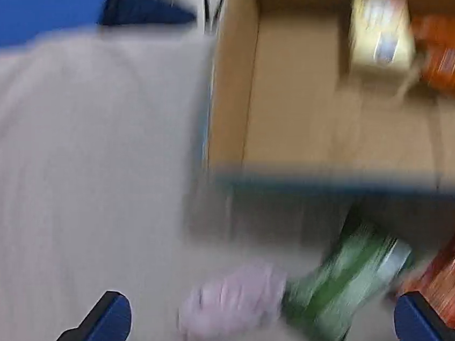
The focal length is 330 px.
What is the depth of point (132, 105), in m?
0.36
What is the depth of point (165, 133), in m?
0.34
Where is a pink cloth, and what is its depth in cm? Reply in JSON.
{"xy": [230, 309], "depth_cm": 28.6}
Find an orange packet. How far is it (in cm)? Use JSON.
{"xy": [444, 52], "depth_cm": 29.6}
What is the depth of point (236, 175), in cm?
20.9
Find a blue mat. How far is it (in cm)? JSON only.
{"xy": [17, 6], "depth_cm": 49.4}
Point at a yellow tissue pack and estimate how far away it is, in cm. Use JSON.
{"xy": [381, 31], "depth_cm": 29.2}
